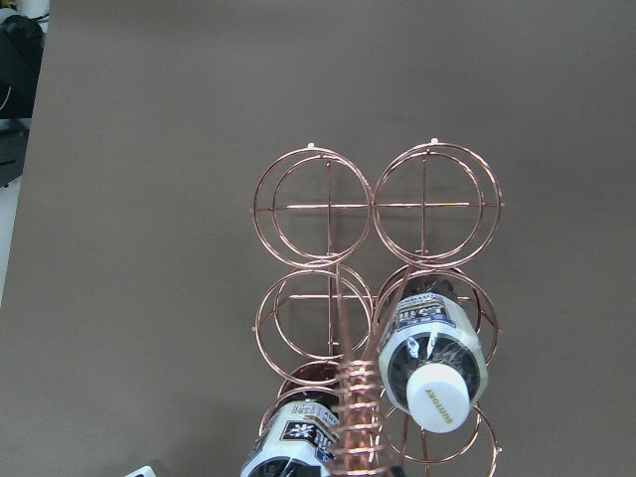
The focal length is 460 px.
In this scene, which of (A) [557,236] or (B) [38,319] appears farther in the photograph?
(B) [38,319]

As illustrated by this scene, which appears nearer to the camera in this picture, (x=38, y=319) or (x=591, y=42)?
(x=591, y=42)

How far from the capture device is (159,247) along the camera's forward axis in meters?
0.467

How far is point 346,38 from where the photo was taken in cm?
44.0

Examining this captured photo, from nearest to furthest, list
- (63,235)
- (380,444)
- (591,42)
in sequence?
(380,444) → (591,42) → (63,235)

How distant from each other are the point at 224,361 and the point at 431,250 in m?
0.235

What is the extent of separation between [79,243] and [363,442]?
14.04 inches

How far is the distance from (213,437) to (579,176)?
441 mm

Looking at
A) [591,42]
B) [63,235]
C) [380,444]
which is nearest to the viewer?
[380,444]

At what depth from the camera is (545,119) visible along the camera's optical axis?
43.0 cm

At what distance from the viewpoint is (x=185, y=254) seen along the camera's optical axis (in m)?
0.465

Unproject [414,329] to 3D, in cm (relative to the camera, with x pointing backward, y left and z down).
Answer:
(-27.7, -5.8, 5.3)

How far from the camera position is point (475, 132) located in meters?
0.436

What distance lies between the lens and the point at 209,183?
0.459 meters

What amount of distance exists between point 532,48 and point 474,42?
0.174 feet

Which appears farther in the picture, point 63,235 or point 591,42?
point 63,235

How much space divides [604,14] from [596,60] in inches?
1.64

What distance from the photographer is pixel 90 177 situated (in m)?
0.468

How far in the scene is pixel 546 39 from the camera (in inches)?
16.76

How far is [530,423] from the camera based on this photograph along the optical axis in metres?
0.447

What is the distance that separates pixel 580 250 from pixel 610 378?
0.125 meters

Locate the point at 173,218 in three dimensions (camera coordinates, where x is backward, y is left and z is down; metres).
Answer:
(-0.464, 0.146, -0.023)

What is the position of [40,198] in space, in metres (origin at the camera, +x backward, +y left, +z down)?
(-0.474, 0.286, -0.044)
